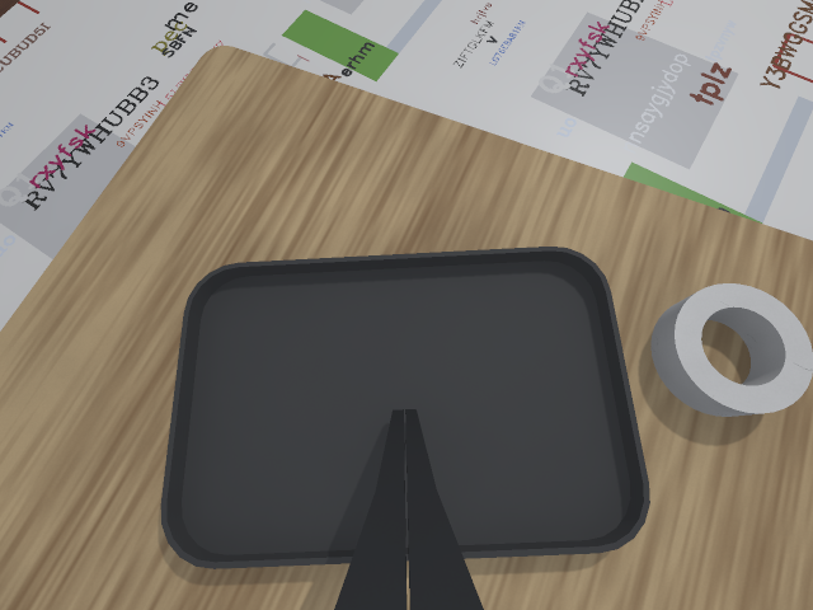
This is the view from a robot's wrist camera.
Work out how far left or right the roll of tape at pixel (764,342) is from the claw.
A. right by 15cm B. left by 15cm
A

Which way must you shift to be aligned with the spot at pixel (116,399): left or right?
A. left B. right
A

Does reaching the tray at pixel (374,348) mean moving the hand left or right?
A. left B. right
A

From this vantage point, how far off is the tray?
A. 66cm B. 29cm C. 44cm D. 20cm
D

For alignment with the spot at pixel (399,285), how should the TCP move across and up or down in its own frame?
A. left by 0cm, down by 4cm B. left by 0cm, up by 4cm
B

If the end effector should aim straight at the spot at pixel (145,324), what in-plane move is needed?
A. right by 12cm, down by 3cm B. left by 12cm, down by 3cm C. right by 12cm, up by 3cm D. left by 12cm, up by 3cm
D

